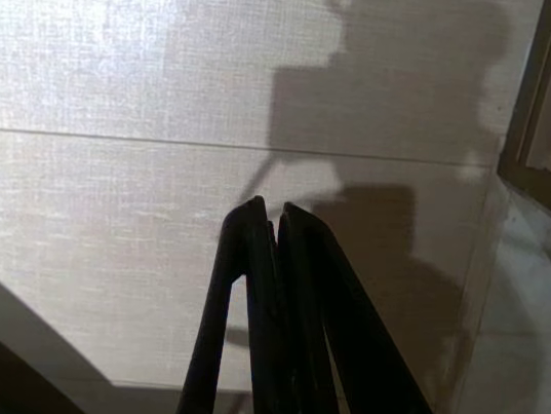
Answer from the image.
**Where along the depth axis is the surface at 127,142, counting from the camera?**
Somewhere near 45.4 cm.

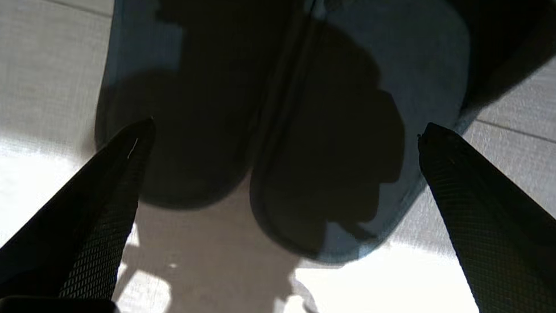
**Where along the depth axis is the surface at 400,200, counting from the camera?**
Somewhere near 19.9 cm.

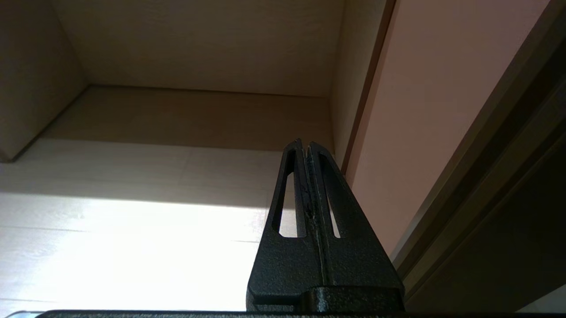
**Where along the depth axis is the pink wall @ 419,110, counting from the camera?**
Somewhere near 43.6 cm.

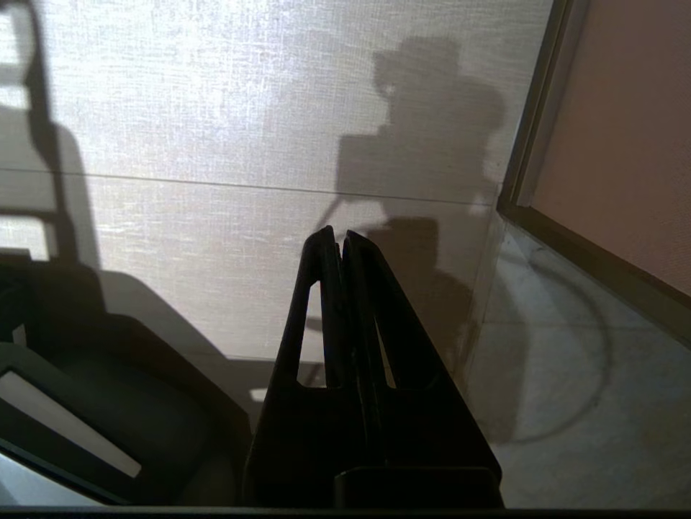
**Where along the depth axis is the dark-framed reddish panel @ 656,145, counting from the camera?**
Somewhere near 29.8 cm.

